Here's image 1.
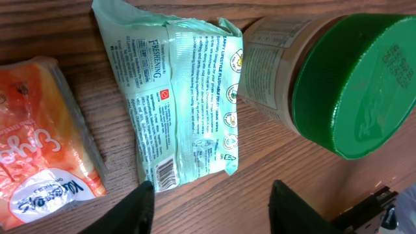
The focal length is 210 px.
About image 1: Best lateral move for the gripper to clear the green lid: left.
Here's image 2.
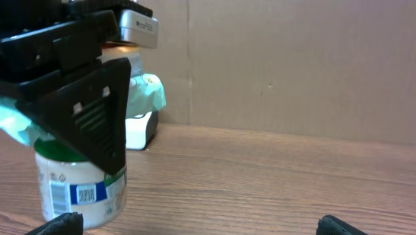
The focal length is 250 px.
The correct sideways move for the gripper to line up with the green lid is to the left.
